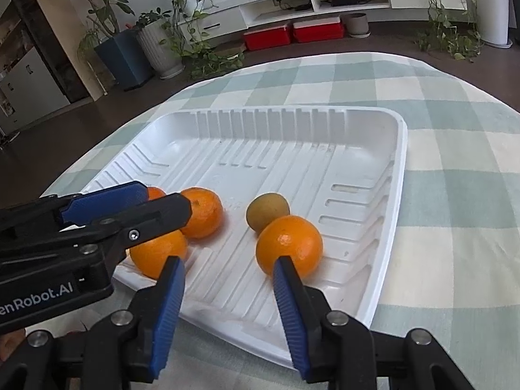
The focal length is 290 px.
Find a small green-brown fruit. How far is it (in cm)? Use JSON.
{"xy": [267, 211], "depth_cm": 17.9}
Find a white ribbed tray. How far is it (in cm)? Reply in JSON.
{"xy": [399, 170], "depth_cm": 15.4}
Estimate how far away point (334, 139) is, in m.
0.235
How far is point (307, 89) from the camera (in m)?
0.328
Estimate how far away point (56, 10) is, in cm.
214.9
